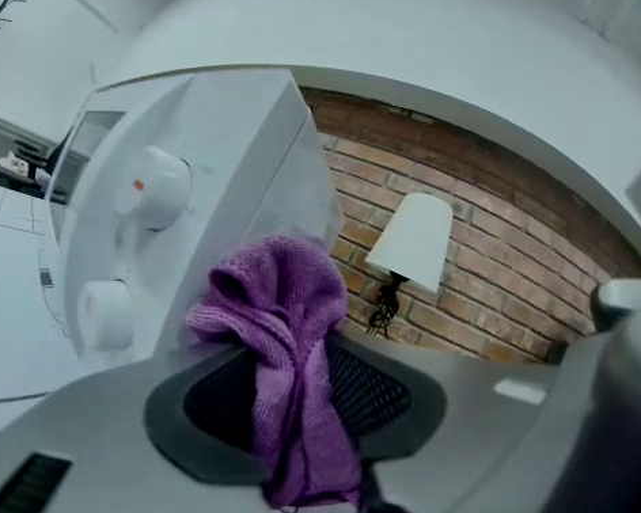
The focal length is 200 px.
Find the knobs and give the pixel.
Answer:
(151, 177)

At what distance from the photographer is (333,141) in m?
0.58

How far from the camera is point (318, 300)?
10.8 cm

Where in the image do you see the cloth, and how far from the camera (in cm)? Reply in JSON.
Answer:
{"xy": [287, 334], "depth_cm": 9.7}

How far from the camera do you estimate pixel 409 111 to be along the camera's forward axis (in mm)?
543

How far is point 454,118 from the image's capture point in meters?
0.46

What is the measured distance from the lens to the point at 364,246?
54.3 cm

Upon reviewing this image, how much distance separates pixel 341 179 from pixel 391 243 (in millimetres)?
274

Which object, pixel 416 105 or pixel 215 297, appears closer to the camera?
pixel 215 297

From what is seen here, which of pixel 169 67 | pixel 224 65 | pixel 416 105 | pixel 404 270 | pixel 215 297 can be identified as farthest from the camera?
pixel 169 67

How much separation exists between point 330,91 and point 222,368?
824 mm

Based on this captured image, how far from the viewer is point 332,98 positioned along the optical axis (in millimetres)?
594

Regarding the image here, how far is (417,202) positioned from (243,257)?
39.5cm

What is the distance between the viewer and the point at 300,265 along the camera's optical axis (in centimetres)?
10.3

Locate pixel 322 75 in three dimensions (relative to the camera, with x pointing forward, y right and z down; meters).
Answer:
(0.492, 0.026, -0.553)

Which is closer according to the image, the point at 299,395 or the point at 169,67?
the point at 299,395

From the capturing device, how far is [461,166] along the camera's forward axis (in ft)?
1.68

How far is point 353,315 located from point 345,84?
672 millimetres

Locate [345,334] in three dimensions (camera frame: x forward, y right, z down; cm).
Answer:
(10.6, 1.4, 4.1)
